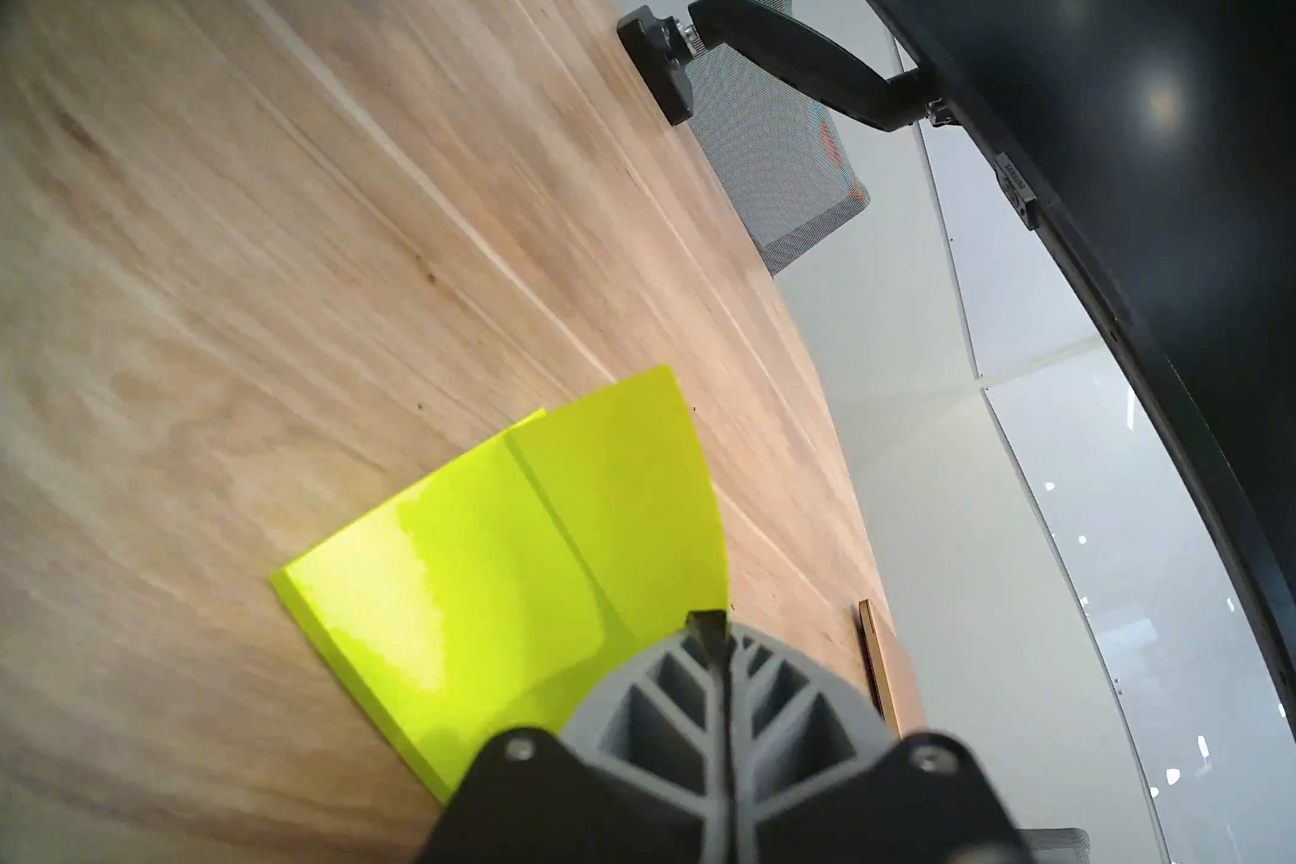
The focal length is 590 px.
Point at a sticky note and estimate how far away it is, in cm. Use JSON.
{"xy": [468, 610], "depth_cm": 10.8}
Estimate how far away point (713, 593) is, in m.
0.125
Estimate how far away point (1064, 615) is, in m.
2.240
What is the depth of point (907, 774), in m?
0.069
